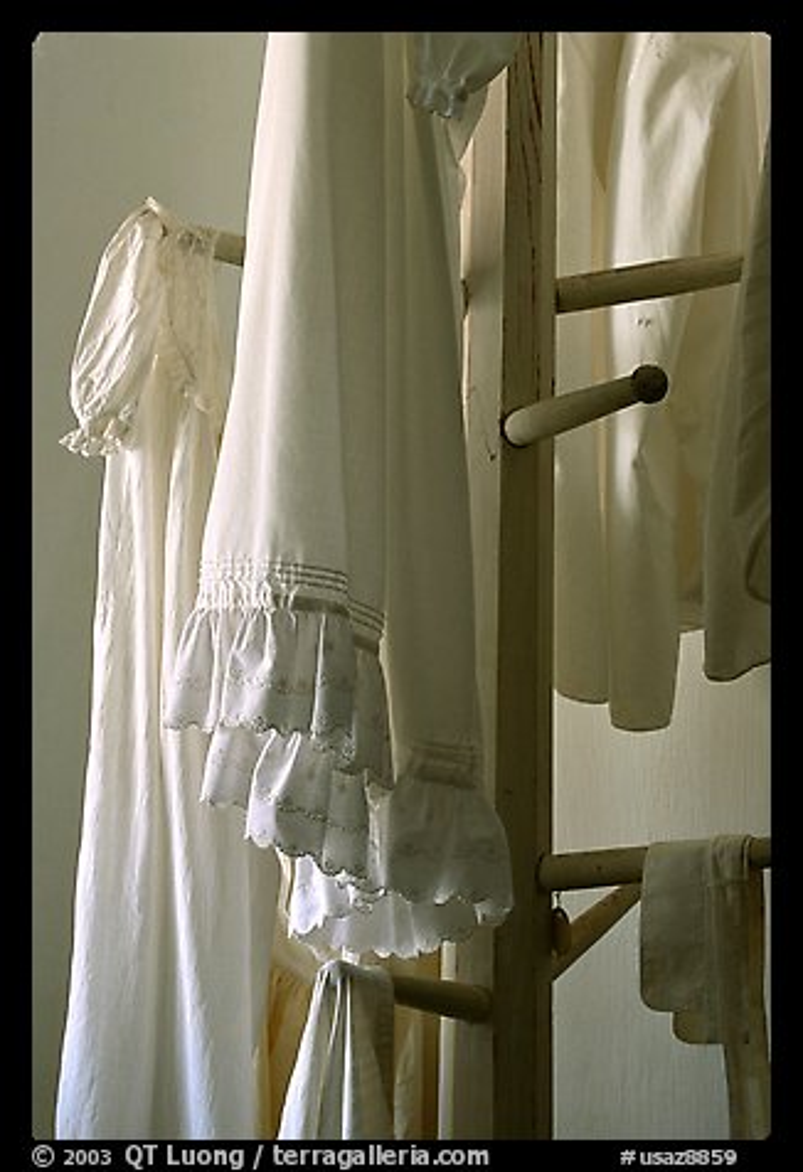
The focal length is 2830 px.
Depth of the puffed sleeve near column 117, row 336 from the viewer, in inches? 110.7 in
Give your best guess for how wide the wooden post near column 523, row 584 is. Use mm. 41 mm
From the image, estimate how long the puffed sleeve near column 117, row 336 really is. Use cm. 25.4 cm
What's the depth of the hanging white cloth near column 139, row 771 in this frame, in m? 2.758 m
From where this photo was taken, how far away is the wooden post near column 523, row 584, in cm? 282.1 cm
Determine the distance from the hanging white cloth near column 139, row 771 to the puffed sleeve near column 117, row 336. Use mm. 434 mm
